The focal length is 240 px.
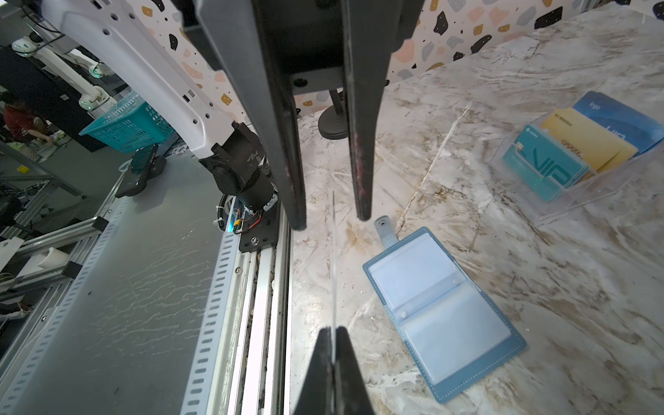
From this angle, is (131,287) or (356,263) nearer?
(356,263)

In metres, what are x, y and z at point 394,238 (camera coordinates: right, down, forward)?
(0.088, 0.040, 0.344)

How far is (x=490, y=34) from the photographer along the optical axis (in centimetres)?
56.9

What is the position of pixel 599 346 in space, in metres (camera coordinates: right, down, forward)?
(0.246, 0.119, 0.226)

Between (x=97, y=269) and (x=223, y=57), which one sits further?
(x=97, y=269)

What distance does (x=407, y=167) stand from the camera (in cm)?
41.5

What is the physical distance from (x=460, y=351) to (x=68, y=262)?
0.764 metres

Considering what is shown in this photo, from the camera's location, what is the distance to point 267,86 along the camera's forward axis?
8.1 centimetres

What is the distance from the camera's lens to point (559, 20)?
21.87 inches

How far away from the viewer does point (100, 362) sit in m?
0.389

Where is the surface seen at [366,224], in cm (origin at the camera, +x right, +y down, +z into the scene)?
(5.3, 2.4, 37.9)

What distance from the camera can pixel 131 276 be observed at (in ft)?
1.574

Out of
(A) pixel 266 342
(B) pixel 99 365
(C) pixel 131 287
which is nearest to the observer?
(A) pixel 266 342

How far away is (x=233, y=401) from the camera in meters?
0.299

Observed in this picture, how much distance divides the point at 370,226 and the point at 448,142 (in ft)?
0.648

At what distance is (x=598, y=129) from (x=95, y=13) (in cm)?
55.2

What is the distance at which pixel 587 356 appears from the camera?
224 mm

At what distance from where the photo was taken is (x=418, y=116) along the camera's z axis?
1.566 feet

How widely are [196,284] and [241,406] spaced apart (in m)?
0.199

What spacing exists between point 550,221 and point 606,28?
44.0 centimetres

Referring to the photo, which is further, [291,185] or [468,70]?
[468,70]

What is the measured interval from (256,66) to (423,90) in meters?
0.530

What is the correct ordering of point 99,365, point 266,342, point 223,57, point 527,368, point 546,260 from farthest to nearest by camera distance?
point 99,365
point 266,342
point 546,260
point 527,368
point 223,57
